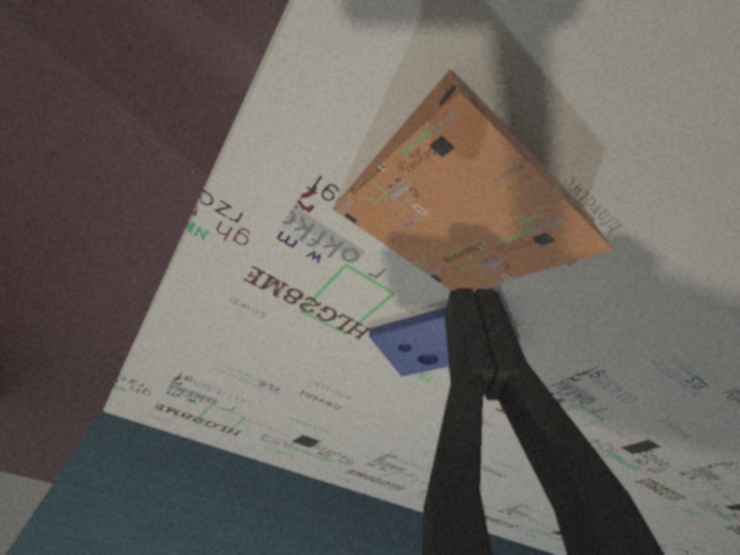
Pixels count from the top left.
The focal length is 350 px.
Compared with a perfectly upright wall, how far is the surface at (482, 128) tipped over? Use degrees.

69

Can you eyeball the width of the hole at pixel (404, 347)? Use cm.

1.0

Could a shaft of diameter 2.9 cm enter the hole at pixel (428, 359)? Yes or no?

No.

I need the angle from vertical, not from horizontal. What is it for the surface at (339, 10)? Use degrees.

90

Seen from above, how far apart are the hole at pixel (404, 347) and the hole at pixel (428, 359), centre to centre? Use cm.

2.2

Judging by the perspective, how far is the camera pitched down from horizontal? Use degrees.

47

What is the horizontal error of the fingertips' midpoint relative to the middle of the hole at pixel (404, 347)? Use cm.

11.8

